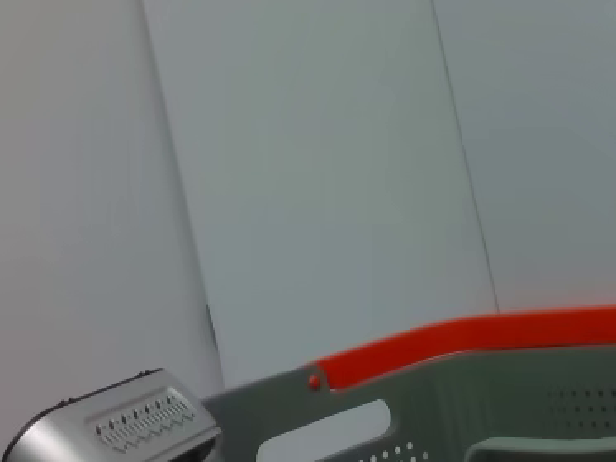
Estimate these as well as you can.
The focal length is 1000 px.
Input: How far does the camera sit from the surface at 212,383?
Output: about 41 inches
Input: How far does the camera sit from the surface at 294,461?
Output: about 38 inches
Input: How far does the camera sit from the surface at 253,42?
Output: about 35 inches
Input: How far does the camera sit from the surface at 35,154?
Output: about 38 inches
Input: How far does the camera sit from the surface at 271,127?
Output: about 36 inches
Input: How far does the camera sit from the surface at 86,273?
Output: about 38 inches
